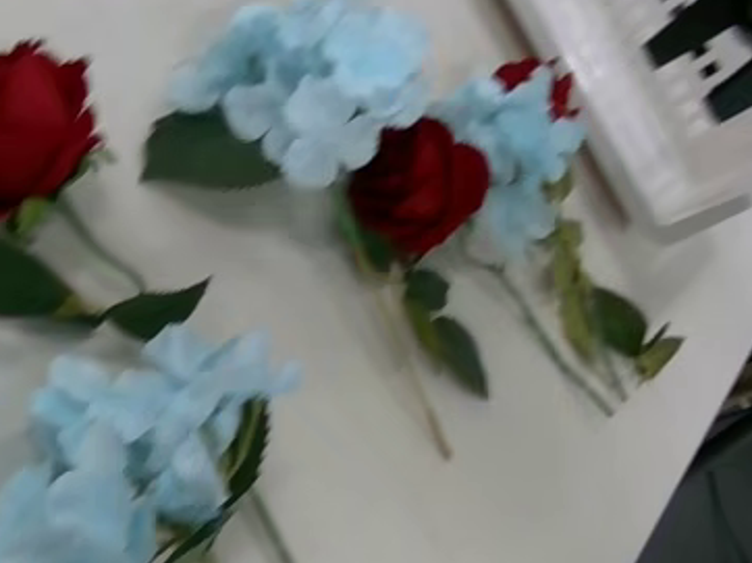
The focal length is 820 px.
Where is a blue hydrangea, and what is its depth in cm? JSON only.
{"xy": [316, 88], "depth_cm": 45.0}
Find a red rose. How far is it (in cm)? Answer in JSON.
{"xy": [25, 121], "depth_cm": 35.4}
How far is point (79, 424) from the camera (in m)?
0.331
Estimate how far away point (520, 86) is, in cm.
59.1
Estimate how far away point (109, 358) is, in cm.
41.8
